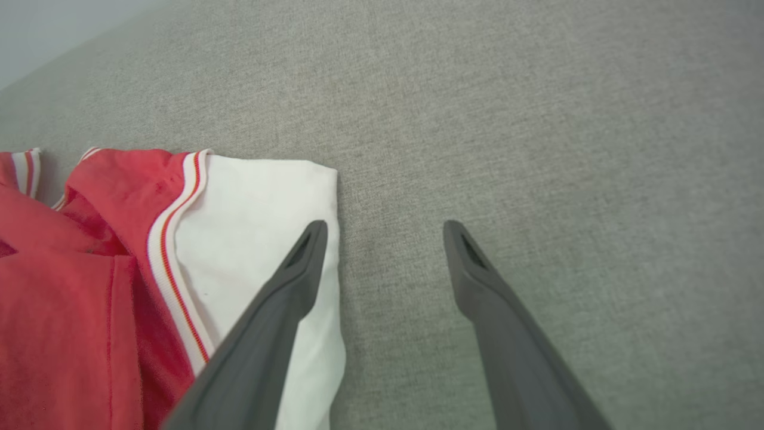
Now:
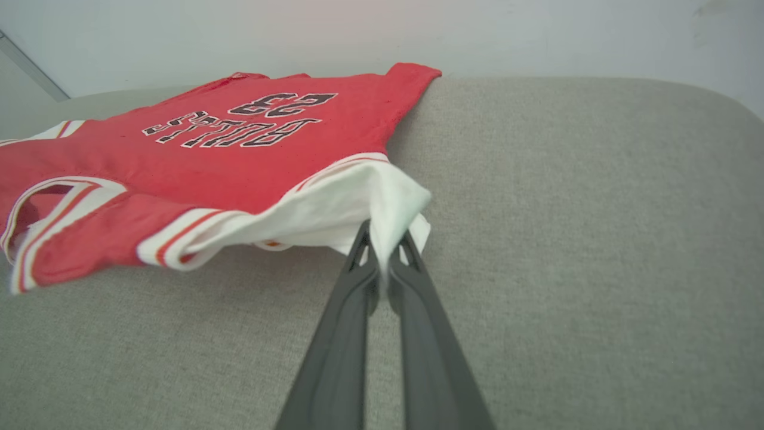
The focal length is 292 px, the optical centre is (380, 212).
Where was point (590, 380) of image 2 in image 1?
[485, 224]
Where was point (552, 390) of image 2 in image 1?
[444, 250]
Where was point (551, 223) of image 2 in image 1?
[418, 64]
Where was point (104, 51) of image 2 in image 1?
out of view
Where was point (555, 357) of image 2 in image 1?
[442, 213]
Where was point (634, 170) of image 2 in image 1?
out of view
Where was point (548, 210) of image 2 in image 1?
[413, 51]
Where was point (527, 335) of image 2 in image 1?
[408, 202]
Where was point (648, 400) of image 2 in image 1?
[555, 222]
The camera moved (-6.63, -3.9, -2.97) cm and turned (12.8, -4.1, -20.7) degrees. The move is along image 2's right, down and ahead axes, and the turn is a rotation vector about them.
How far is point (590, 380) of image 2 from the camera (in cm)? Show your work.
Same point in image 1: (485, 224)
Lens distortion: too large to triangulate
Depth ≈ 15.0 cm
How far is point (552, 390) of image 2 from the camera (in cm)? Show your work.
Same point in image 1: (444, 250)
Lens distortion: small
Corrected for the turn = (444, 250) rotated by (-12.8, 4.1, 20.7) degrees = (439, 346)
Disparity in x = 439 - 552 = -113 px
Pixels from centre = 439 - 380 = 59 px
Depth = (focal length * move right - pixels from centre * move ahead) / disparity = (292 * (-6.63) - 59 * (-2.97)) / (-113) = (-1935.96 - (-175.23)) / (-113) = -1760.73 / (-113) = 15.6 cm
